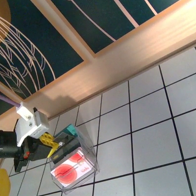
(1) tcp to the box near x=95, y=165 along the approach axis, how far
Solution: 27.3 centimetres
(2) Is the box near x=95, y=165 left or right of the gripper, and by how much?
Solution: 1.1 centimetres left
